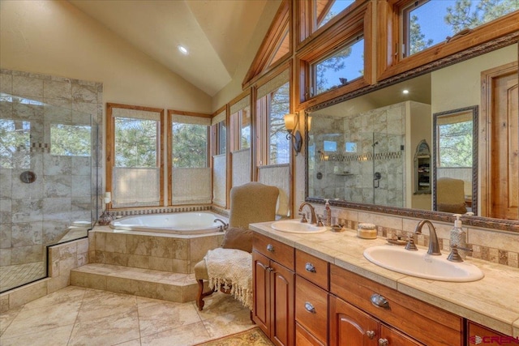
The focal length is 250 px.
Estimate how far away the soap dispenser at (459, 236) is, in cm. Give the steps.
Endpoints: (461, 215), (461, 258)
Physical size ≈ 20.4 cm
Size in pixels = 258 − 215 = 43 px
Depth = focal length × physical size / size in pixels = 250 × 20.4 / 43 = 118.6 cm
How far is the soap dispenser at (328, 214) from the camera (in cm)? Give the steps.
Endpoints: (326, 199), (328, 226)
Physical size ≈ 22.1 cm
Size in pixels = √((328 − 326)² + (226 − 199)²) = 27 px
Depth = focal length × physical size / size in pixels = 250 × 22.1 / 27 = 204.6 cm
